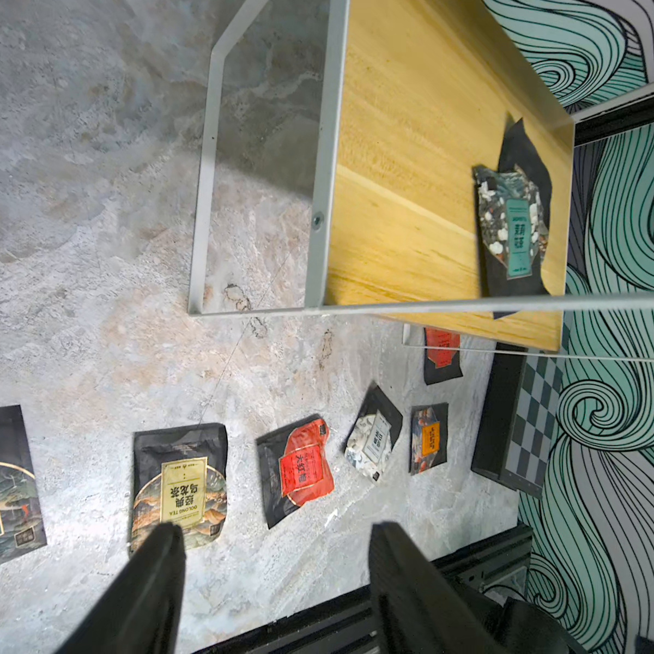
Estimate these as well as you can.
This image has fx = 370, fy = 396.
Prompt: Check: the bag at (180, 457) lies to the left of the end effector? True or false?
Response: True.

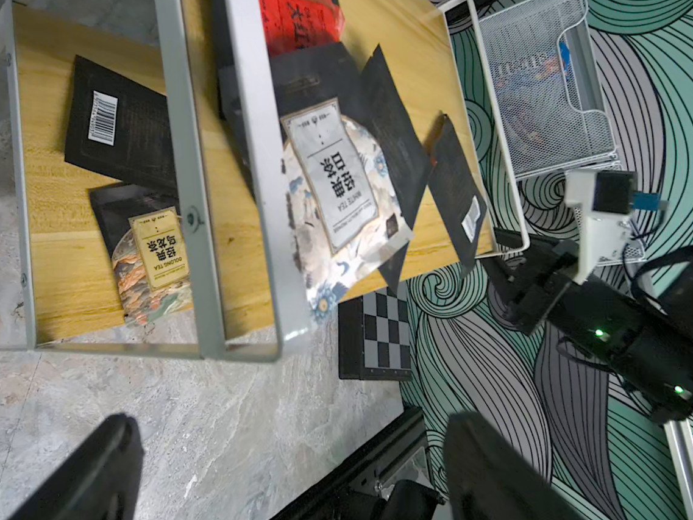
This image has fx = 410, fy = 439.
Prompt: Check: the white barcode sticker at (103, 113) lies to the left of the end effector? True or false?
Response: True.

